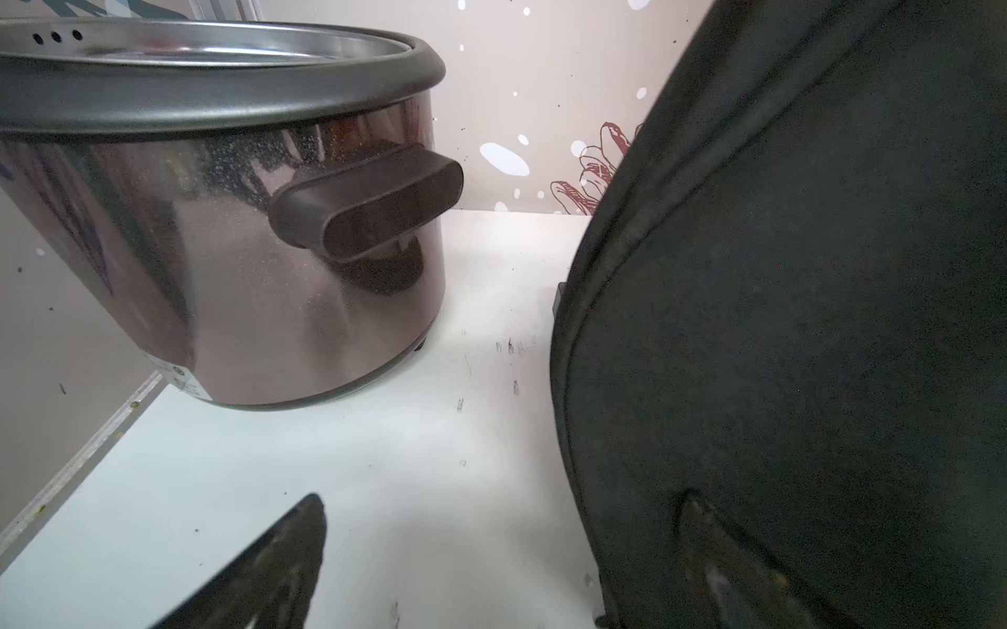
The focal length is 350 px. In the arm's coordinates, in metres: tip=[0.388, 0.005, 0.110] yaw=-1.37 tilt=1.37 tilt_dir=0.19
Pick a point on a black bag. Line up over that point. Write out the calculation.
Black bag: pixel (795, 103)
Going straight down, the gripper lands at: (494, 616)
Gap right in the image ~ 0.051 m
Gap up in the image ~ 0.027 m
Image right, in the arm's axes = (cos(yaw), sin(yaw)) = (cos(-1.37), sin(-1.37)) = (0.199, -0.980)
Image up, in the arm's axes = (-sin(yaw), cos(yaw)) = (0.980, 0.199)
Move = gap right * image right + gap up * image up = 0.051 * (0.199, -0.980) + 0.027 * (0.980, 0.199) = (0.037, -0.045) m
Target = tip + move = (0.388, 0.005) + (0.037, -0.045) = (0.425, -0.040) m
Distance to move = sqrt(0.037**2 + (-0.045)**2) = 0.058 m
Already lined up (within 0.02 m)? 0.058 >= 0.02, so no
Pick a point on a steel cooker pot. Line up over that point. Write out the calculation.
Steel cooker pot: pixel (222, 166)
Going straight down, the gripper lands at: (494, 616)
Gap right in the image ~ -0.096 m
Gap up in the image ~ 0.080 m
Image right, in the arm's axes = (cos(yaw), sin(yaw)) = (cos(-1.37), sin(-1.37)) = (0.199, -0.980)
Image up, in the arm's axes = (-sin(yaw), cos(yaw)) = (0.980, 0.199)
Move = gap right * image right + gap up * image up = -0.096 * (0.199, -0.980) + 0.080 * (0.980, 0.199) = (0.059, 0.110) m
Target = tip + move = (0.388, 0.005) + (0.059, 0.110) = (0.447, 0.115) m
Distance to move = sqrt(0.059**2 + 0.110**2) = 0.125 m
Already lined up (within 0.02 m)? 0.125 >= 0.02, so no
